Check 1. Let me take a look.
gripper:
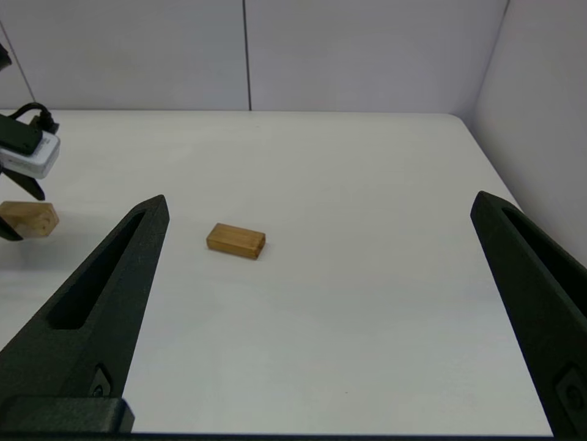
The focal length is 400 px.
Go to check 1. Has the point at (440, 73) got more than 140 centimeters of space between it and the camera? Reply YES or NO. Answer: NO
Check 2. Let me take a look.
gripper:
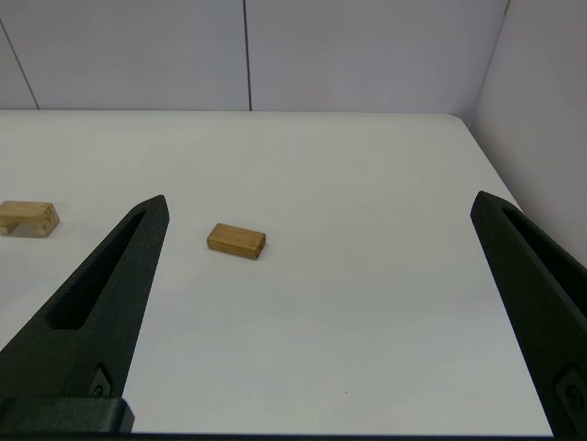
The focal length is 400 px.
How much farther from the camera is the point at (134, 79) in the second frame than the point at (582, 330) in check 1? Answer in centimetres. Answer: 56.7 centimeters
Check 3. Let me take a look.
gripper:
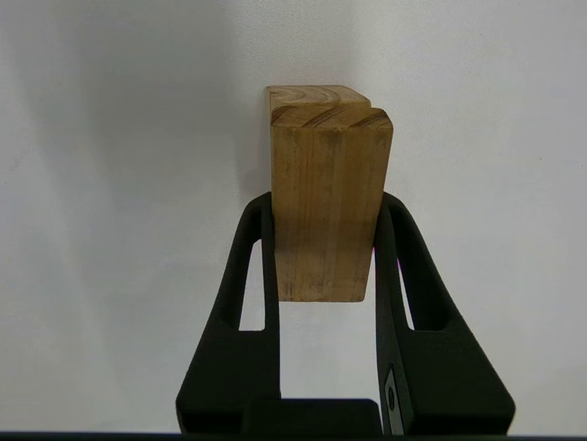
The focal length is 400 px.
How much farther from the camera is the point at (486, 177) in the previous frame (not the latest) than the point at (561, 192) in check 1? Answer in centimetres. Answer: 10.3 centimeters
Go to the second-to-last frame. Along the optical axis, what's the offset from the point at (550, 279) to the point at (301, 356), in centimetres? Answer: roughly 22.6 centimeters
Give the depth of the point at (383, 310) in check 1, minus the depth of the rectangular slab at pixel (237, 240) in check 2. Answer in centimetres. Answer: -5.4 centimeters
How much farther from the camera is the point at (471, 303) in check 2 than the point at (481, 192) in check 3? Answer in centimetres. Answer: 15.1 centimeters
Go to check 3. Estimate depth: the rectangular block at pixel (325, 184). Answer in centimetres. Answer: roughly 11.5 centimeters
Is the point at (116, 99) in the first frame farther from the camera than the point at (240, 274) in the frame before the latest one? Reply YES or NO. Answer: YES
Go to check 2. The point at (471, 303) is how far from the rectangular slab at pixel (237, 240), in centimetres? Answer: roughly 23.1 centimeters
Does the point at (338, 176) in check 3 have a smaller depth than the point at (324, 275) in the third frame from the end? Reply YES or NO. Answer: YES
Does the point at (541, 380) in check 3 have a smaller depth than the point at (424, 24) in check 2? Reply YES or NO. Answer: YES
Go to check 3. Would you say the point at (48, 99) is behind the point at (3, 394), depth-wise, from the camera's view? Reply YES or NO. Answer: NO
